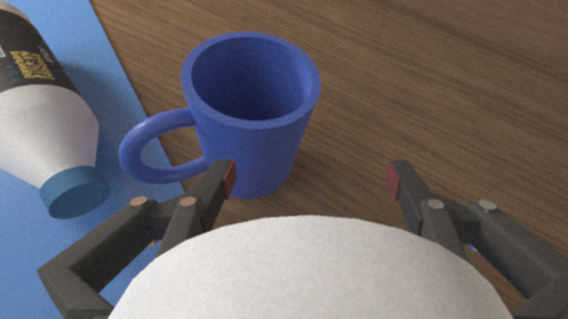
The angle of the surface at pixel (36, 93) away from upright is 70 degrees.
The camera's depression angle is 58 degrees.
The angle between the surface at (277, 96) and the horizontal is 87 degrees.
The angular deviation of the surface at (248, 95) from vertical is 3 degrees.
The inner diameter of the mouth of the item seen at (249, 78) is 2.5 inches.
